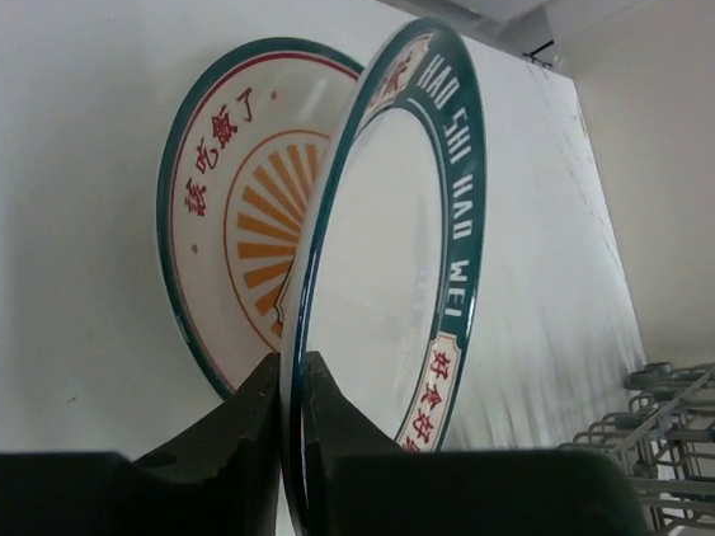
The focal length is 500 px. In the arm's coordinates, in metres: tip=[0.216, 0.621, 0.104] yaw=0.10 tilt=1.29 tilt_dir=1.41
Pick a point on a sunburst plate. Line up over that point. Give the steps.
Sunburst plate: at (235, 201)
Spot straight below the gripper: (185, 389)
Offset right in the picture ≈ 0.006 m
Offset up in the picture ≈ 0.076 m
Picture right, in the arm's axes = (cos(yaw), sin(yaw)) = (cos(0.10), sin(0.10)) = (0.995, 0.100)
Picture up, in the arm's axes = (-sin(yaw), cos(yaw)) = (-0.100, 0.995)
Move = offset right * picture right + offset up * picture up = 0.006 * (0.995, 0.100) + 0.076 * (-0.100, 0.995) = (-0.002, 0.076) m
Goal = tip + move = (0.216, 0.621) + (-0.002, 0.076) = (0.214, 0.697) m
Distance to move = sqrt((-0.002)^2 + 0.076^2) = 0.076 m
Lined up to begin with (within 0.02 m)? 0.076 >= 0.02, so no
